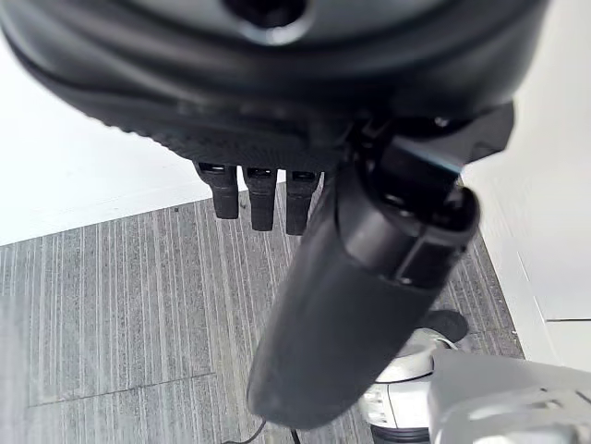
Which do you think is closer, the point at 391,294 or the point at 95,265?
the point at 391,294

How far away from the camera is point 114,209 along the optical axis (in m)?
0.76

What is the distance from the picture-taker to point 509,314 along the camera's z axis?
582 mm

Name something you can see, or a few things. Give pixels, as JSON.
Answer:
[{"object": "striped floor", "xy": [120, 306]}]

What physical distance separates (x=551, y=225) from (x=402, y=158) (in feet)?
1.64

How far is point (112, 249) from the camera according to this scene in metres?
0.77

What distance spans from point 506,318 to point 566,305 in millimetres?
166

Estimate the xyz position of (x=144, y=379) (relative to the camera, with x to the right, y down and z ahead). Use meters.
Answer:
(-0.383, 0.343, 0.655)

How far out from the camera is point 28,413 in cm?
67.6

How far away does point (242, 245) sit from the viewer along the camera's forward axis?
2.362 feet

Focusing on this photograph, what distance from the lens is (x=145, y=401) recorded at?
642 mm

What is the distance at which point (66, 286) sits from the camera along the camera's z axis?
2.497 ft

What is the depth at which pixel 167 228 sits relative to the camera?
2.501ft

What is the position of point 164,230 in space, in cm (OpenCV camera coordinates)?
(-39.0, -0.5, 76.1)

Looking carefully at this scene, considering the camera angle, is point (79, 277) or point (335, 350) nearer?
point (335, 350)

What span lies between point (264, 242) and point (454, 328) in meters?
0.45

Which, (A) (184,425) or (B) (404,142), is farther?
(A) (184,425)

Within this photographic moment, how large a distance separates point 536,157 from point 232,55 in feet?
1.68
